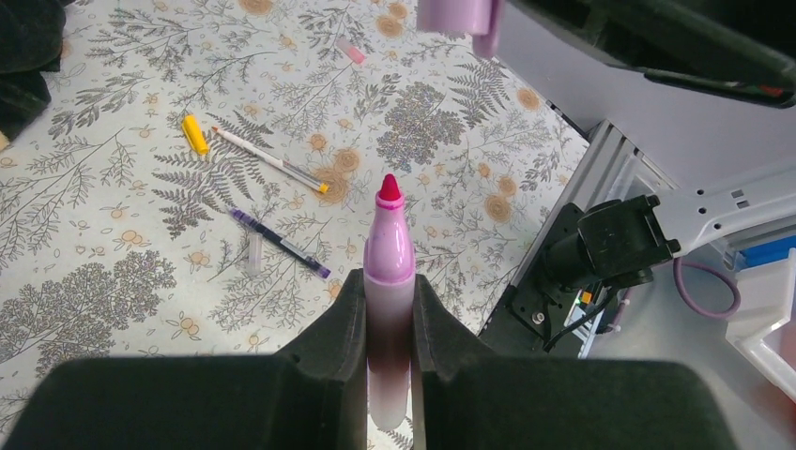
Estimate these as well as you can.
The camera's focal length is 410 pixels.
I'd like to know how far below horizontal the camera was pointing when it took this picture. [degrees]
About 59°

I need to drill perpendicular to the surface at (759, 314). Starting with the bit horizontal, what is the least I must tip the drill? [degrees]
About 3°

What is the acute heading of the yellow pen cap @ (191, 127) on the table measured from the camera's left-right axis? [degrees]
About 58°

